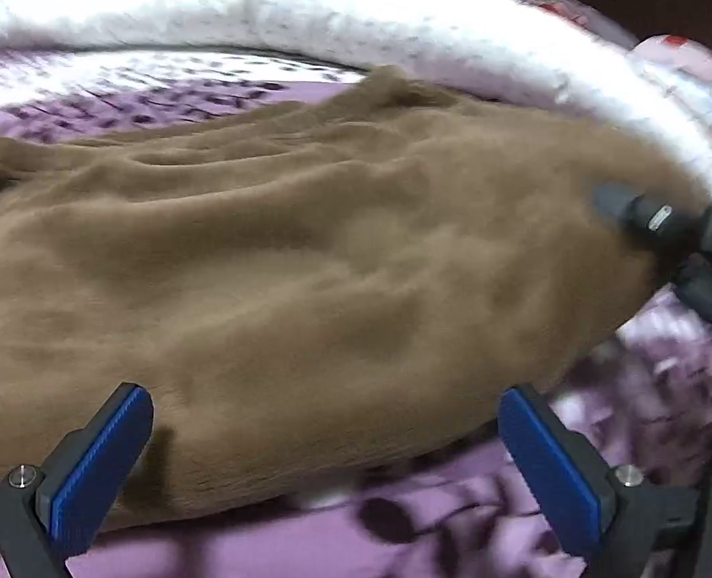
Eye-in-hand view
Would you say the surface at column 163, row 245 is behind the surface at column 580, row 500, depth-wise, from the camera's view? True or false? true
Would you say the surface at column 1, row 452 is behind the surface at column 70, row 243, depth-wise, from the camera's view? True or false? false
Would you say the surface at column 552, row 451 is behind the surface at column 462, row 23, depth-wise, from the camera's view? True or false? false
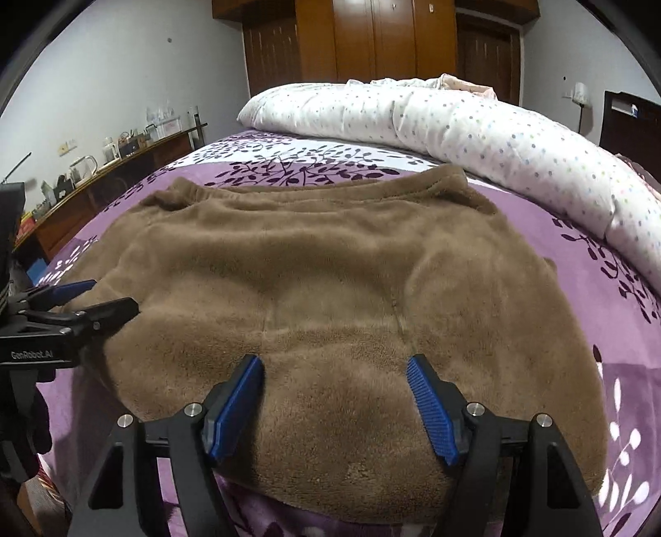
Would you say the surface at column 271, row 124 is behind the surface at column 447, row 308, depth-wise, from the camera's view? True or false? true
Would you say the surface at column 440, row 292 is behind the surface at column 400, row 219, depth-wise, from the camera's view? True or false? false
Would you say the surface at column 355, row 79 is behind the surface at column 323, row 354, depth-wise, from the camera's view? True or false? true
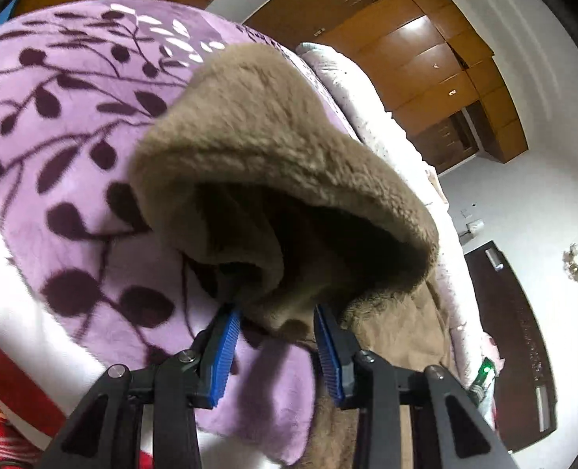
Would you say the surface at column 477, row 316 is behind the surface at column 228, row 287, depth-wise, from the camera's view? True or false? true
Would you say the surface at column 289, row 392 is behind the surface at column 442, row 165, depth-wise, from the camera's view? True or false? false
Would you say the surface at column 345, row 75 is behind the surface at column 440, row 98, depth-wise, from the camera's view? True or false? false
